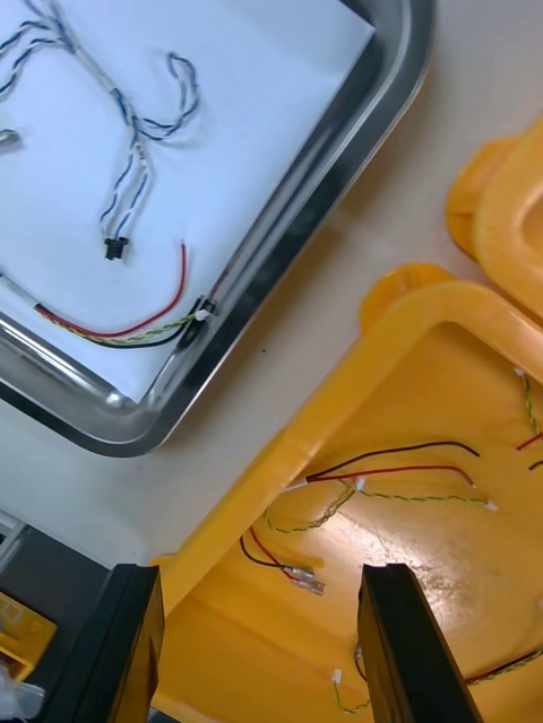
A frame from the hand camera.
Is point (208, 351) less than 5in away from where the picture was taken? no
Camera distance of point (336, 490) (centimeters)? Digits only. 27
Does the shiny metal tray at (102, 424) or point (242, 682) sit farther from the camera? point (242, 682)
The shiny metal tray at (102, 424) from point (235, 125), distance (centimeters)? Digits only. 17
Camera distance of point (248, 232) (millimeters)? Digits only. 213
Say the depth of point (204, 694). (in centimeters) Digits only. 28
